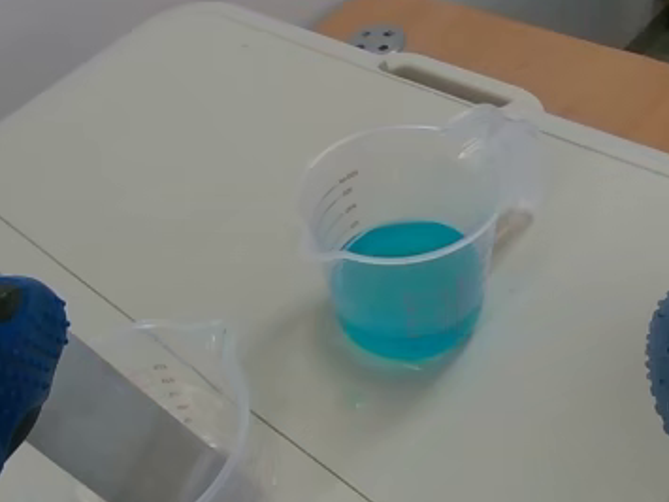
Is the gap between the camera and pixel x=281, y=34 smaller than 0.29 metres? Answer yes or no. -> no
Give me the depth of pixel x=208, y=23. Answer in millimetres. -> 631 millimetres
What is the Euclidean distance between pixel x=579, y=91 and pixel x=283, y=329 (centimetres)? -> 57.7 centimetres
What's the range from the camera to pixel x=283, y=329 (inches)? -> 15.6 inches
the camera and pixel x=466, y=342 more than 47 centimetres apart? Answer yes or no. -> no
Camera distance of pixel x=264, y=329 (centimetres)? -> 39.9 centimetres
